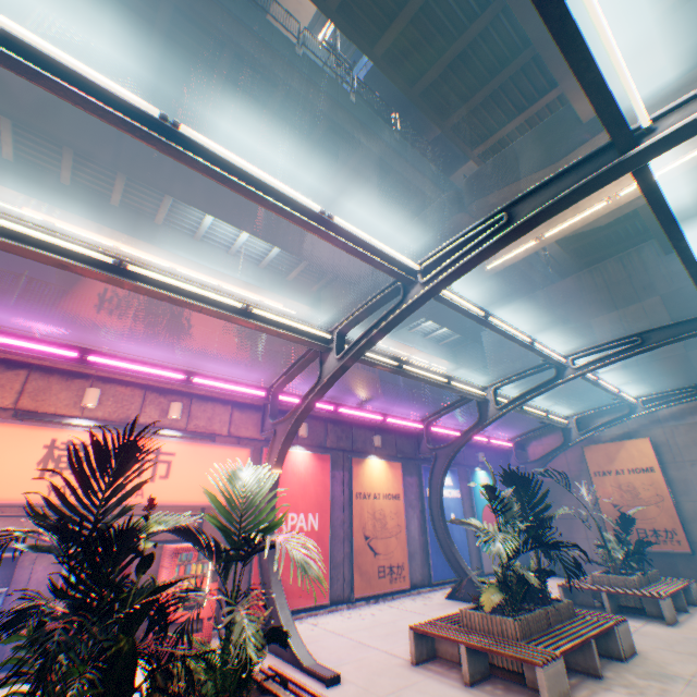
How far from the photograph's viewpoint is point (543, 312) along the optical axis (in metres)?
21.0

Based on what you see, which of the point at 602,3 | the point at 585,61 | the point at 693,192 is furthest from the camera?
the point at 693,192

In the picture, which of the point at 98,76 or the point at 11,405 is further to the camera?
the point at 11,405

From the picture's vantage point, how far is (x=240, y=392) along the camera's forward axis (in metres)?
10.1

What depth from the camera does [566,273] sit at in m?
25.2

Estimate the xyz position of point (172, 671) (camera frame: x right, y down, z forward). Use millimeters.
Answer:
(-1699, 3120, 3367)

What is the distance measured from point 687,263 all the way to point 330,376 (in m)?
7.28

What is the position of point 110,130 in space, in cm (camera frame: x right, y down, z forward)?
(-764, -701, 1120)

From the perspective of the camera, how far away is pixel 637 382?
54.2 feet

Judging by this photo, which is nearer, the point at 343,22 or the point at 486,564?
the point at 343,22

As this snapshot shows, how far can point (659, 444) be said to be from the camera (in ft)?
50.4

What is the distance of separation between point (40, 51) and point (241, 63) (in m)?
9.52

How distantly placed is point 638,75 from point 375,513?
15.9 meters

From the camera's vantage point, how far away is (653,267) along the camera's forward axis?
17234 mm

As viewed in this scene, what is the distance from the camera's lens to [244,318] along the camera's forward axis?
7.37 meters

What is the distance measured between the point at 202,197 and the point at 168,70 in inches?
153

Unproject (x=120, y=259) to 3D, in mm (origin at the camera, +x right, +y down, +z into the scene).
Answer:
(-4053, -1577, 6191)

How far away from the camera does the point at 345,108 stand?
13.3 metres

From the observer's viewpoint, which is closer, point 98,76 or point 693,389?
point 98,76

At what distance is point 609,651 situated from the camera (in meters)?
6.95

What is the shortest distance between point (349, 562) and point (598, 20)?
13.3m

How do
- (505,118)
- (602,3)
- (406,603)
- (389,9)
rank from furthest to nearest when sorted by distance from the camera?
1. (505,118)
2. (406,603)
3. (389,9)
4. (602,3)

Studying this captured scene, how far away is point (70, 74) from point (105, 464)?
431 centimetres
